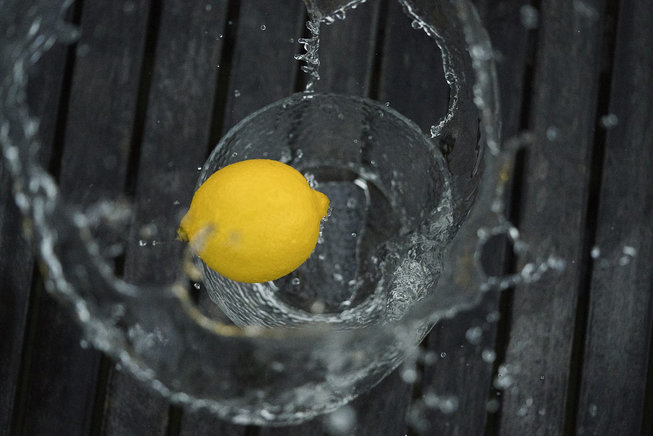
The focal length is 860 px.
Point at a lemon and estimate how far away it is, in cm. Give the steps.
Position in the image: (254, 220)
Edge pixels: (179, 235), (328, 206)
Apparent size = √((328 - 179)² + (235 - 206)²) = 152 px
True size ≈ 8.3 cm
Depth = focal length · true size / apparent size = 860 · 8.3 / 152 = 47.0 cm
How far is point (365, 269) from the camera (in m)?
0.553
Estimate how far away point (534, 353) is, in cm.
61.8
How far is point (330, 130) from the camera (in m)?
0.553
